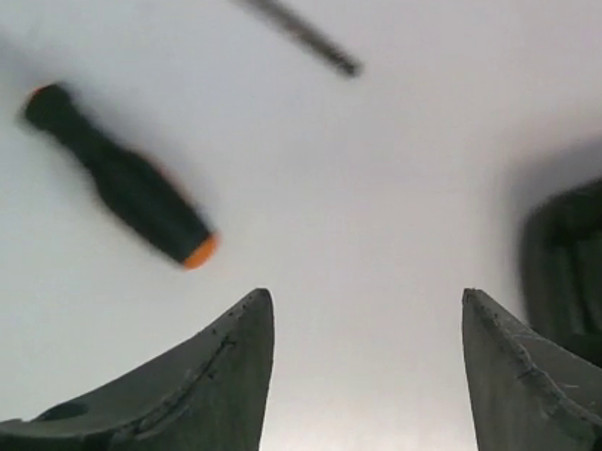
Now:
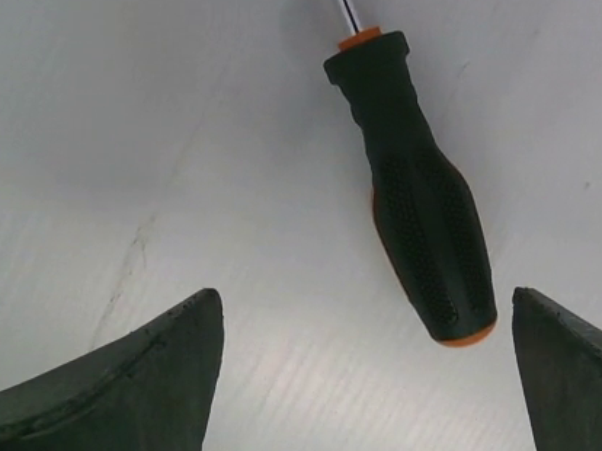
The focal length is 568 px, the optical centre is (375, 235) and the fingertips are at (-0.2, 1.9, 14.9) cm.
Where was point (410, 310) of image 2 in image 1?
[154, 249]
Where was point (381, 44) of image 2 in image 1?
[50, 93]
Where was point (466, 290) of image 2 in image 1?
[178, 223]
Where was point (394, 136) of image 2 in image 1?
[84, 141]
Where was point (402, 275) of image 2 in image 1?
[138, 228]
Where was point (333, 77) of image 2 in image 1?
[36, 123]
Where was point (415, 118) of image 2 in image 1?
[92, 126]
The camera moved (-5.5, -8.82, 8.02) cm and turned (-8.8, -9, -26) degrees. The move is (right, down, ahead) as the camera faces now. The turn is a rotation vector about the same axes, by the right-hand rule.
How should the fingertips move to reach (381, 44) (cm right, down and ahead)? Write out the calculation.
In image 1: (50, 93)
Lens distortion: small
Corrected for the turn = (50, 93) rotated by (8.8, 9, 26) degrees = (251, -101)
Disparity in y = -101 - 44 = -145 px
Pixels from centre = -101 - 235 = -336 px
Depth = (focal length * move down - pixels from centre * move ahead) / disparity = (568 * (-8.82) - (-336) * 8.02) / (-145) = (-5009.76 - (-2694.72)) / (-145) = -2315.04 / (-145) = 16.0 cm
Right of the camera = (x - centre x) * depth / focal length = (381 - 375) * 16.0 / 568 = 0.2 cm
Down from the camera = (y - centre y) * depth / focal length = (44 - 235) * 16.0 / 568 = -5.4 cm
From the fingertips = (right, down, depth) - fingertips = (0.2, -5.4, 16.0) - (-0.2, 1.9, 14.9) = (0.4, -7.3, 1.1) cm
Between the fingers? no
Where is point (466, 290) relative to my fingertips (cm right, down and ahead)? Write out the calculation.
In image 1: (178, 223)
Lens distortion: small
Corrected for the turn = (178, 223) rotated by (8.8, 9, 26) degrees = (311, 75)
Disparity in y = 75 - 290 = -215 px
Pixels from centre = 75 - 235 = -160 px
Depth = (focal length * move down - pixels from centre * move ahead) / disparity = (568 * (-8.82) - (-160) * 8.02) / (-215) = (-5009.76 - (-1283.2)) / (-215) = -3726.56 / (-215) = 17.3 cm
Right of the camera = (x - centre x) * depth / focal length = (466 - 375) * 17.3 / 568 = 2.8 cm
Down from the camera = (y - centre y) * depth / focal length = (290 - 235) * 17.3 / 568 = 1.7 cm
From the fingertips = (right, down, depth) - fingertips = (2.8, 1.7, 17.3) - (-0.2, 1.9, 14.9) = (3.0, -0.2, 2.4) cm
Between the fingers? no
